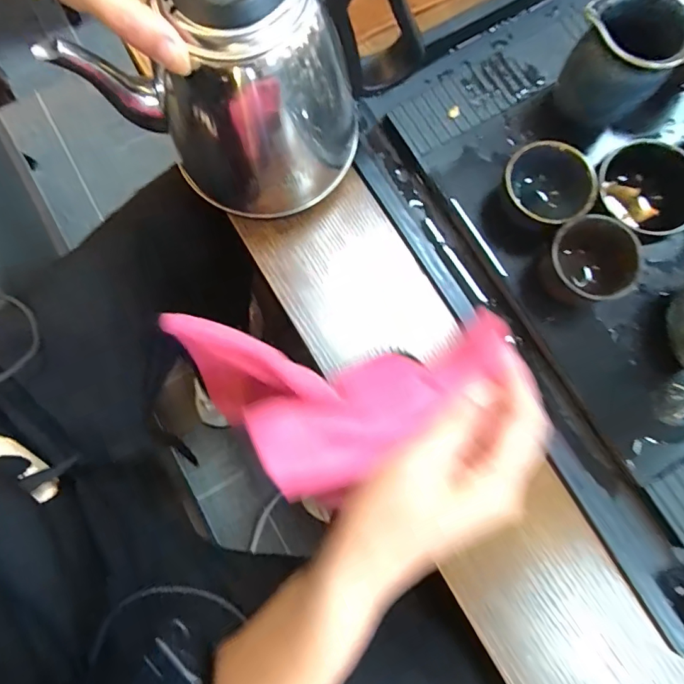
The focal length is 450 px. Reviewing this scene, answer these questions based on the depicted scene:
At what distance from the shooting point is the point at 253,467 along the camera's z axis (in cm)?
83.5

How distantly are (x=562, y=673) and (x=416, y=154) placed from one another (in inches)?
15.36

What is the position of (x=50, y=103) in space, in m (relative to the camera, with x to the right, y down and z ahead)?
(-0.614, -0.501, 0.912)

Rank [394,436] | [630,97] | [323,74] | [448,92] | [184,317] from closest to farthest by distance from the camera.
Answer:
[394,436]
[184,317]
[323,74]
[630,97]
[448,92]

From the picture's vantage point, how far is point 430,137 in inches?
14.96

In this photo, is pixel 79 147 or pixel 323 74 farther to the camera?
pixel 79 147

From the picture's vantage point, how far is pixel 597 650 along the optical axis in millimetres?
317

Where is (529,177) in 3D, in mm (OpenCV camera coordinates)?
(144, -127, 355)

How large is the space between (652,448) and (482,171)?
0.819 ft

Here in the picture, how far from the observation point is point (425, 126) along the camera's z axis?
0.379 meters

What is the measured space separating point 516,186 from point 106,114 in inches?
36.91

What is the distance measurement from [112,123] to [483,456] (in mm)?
1060

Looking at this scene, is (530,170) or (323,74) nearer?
(323,74)

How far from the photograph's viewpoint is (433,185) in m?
0.387

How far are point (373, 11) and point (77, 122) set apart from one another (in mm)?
831

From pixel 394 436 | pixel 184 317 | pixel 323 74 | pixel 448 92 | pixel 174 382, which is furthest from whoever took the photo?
pixel 174 382

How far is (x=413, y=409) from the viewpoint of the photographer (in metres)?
0.211

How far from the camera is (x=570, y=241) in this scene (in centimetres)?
35.1

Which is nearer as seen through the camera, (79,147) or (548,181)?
(548,181)

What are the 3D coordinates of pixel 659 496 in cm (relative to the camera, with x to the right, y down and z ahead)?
(22.8, 11.1, 34.0)

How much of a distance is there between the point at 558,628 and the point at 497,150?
362 millimetres

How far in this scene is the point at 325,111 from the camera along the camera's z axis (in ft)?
1.075

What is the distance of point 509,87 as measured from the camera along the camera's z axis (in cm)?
39.2
